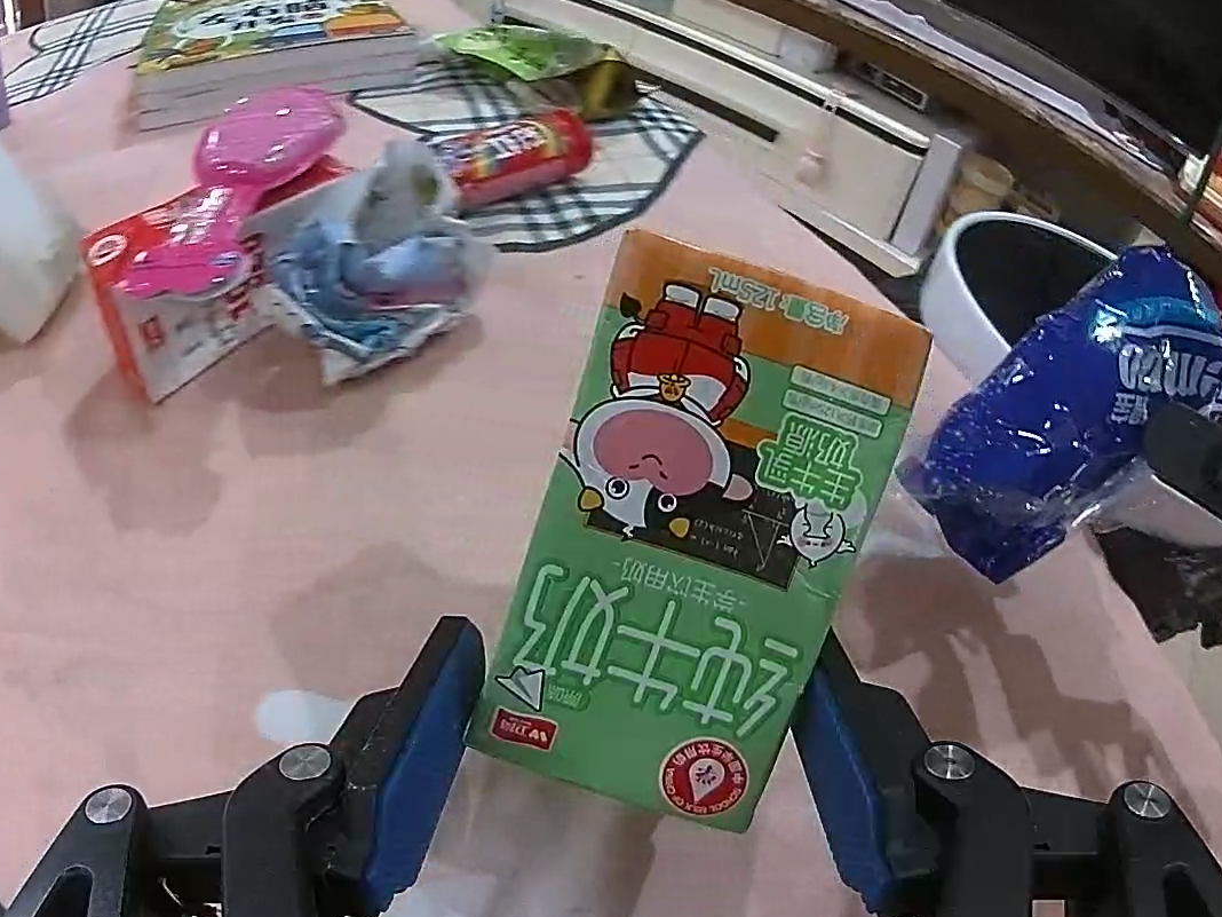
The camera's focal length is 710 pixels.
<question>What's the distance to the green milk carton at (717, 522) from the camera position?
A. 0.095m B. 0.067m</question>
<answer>A</answer>
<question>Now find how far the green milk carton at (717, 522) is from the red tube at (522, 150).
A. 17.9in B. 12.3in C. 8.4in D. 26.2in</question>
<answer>C</answer>
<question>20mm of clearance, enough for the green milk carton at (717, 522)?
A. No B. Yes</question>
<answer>A</answer>
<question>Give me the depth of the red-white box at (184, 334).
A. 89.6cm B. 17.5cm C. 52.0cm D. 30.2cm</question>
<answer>B</answer>
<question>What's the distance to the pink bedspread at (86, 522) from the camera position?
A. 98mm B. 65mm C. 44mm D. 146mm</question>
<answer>D</answer>
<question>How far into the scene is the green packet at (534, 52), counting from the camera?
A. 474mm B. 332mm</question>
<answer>B</answer>
